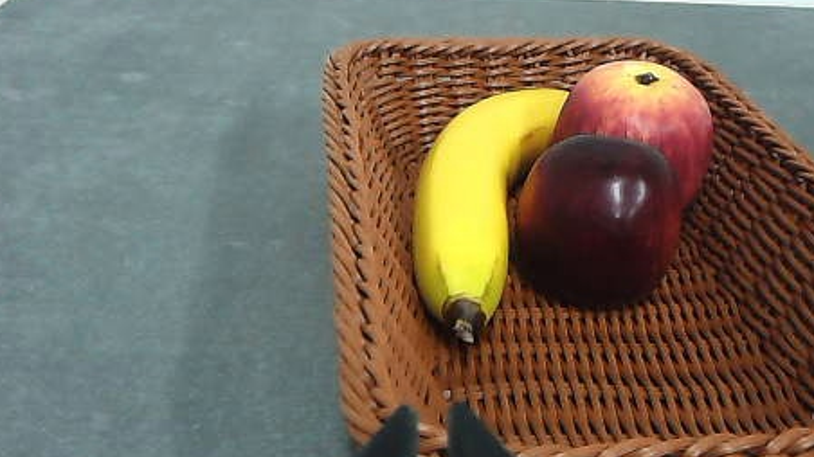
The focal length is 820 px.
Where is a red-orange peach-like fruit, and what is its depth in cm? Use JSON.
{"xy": [645, 110], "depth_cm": 33.9}
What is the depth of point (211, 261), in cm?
35.3
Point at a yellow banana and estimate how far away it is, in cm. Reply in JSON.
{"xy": [467, 206], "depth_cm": 31.4}
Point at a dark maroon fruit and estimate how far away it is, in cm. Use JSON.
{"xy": [596, 216], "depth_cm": 29.6}
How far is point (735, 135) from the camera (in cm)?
36.3
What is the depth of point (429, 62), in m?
0.42
